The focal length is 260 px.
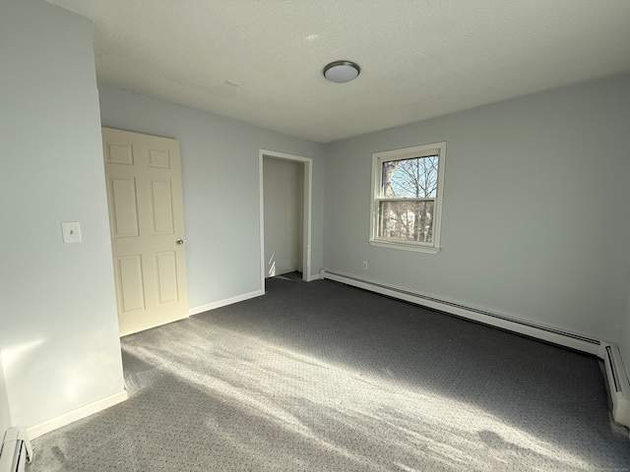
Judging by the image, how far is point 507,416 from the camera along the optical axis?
1.64 metres

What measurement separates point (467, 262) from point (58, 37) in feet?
12.5

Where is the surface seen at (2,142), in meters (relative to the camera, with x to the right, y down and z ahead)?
(-1.56, -0.47, 1.30)

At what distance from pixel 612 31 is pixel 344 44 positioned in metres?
1.64

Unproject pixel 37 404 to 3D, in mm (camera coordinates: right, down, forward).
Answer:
(-1578, 962, 1486)

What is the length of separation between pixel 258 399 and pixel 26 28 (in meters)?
2.49

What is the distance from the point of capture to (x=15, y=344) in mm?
1392

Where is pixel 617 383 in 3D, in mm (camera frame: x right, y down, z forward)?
(2012, 978, 1734)

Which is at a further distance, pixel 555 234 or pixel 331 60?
pixel 555 234

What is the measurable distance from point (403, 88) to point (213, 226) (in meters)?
2.54

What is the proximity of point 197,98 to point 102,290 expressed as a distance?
2.02 m

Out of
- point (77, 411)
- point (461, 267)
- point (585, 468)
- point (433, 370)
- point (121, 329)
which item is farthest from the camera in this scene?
point (461, 267)

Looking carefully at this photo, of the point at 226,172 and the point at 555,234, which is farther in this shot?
the point at 226,172

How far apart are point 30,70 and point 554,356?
416 centimetres

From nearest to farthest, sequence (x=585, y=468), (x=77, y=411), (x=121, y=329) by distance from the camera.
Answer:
(x=585, y=468)
(x=77, y=411)
(x=121, y=329)

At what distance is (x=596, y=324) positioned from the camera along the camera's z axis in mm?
2307

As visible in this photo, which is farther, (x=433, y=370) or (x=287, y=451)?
(x=433, y=370)

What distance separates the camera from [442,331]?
2732 millimetres

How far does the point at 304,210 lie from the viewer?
443cm

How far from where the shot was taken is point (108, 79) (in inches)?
88.5

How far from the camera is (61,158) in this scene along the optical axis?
57.7 inches

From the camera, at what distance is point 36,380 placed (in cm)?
147

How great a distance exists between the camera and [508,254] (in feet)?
8.93
